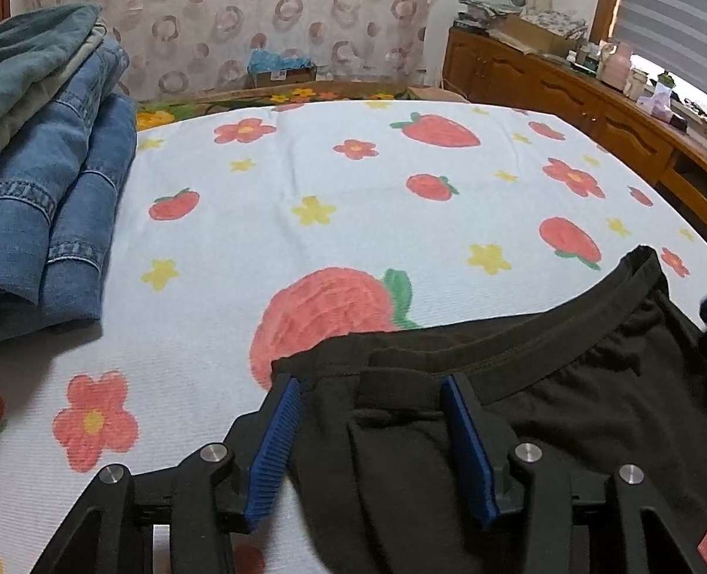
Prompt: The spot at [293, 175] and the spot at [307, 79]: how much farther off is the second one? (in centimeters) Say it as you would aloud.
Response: One hundred thirty centimetres

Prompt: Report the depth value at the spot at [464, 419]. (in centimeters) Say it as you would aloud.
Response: Nine centimetres

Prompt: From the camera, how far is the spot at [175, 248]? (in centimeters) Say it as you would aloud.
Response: Eighteen centimetres

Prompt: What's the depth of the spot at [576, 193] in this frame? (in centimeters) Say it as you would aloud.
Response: Twenty-six centimetres

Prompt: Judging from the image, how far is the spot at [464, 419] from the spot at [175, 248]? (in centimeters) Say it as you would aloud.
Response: Sixteen centimetres

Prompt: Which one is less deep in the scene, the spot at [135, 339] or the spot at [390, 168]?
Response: The spot at [135, 339]

